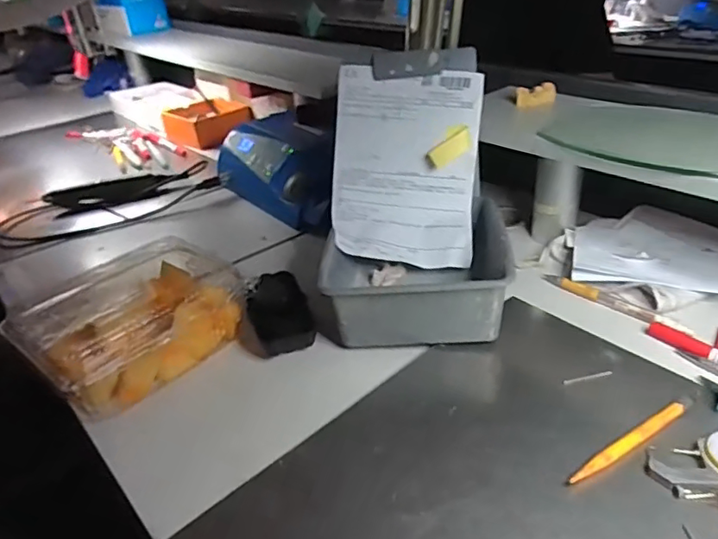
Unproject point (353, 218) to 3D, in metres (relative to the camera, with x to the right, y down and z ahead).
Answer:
(-0.005, -0.054, 0.577)

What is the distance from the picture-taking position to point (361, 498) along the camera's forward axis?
0.354m

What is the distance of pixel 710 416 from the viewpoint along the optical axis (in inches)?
15.16

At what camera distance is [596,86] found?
0.605 metres

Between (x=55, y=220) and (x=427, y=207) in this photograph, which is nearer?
(x=427, y=207)

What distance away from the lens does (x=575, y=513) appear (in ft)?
1.067

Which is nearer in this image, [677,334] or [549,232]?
[677,334]

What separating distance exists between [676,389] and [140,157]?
892mm

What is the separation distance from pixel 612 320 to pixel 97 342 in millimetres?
427

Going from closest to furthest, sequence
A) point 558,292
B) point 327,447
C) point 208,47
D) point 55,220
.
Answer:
point 327,447, point 558,292, point 55,220, point 208,47

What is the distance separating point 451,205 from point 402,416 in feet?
0.840

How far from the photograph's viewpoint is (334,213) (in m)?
0.564

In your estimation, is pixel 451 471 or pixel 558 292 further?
pixel 558 292

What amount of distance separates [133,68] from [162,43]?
10.2 cm

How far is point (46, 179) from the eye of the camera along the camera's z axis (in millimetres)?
986

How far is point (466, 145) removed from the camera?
0.559 metres

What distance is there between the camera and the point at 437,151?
1.855 feet

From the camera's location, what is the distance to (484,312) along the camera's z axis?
44.6 centimetres

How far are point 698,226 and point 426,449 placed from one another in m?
0.402

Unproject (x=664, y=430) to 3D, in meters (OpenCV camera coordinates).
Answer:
(0.213, 0.112, 0.374)

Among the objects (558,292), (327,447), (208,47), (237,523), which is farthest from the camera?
(208,47)

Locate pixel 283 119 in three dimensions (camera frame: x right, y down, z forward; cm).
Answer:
(-11.9, -23.9, 88.5)

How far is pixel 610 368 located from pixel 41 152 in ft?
3.611
